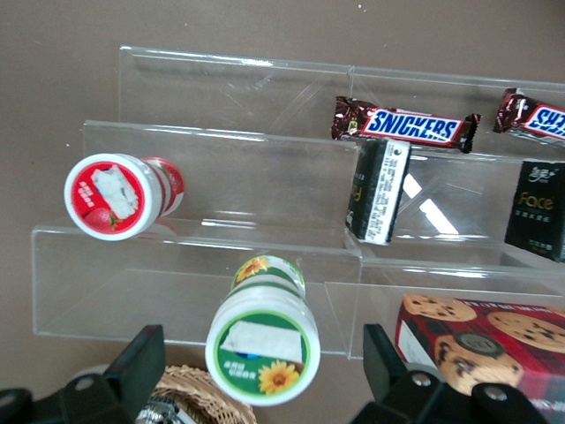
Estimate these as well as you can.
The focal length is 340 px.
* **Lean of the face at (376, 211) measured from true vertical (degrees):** 78 degrees
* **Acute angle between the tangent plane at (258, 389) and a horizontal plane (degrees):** 2 degrees
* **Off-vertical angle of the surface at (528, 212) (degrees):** 2 degrees
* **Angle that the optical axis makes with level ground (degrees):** 82 degrees
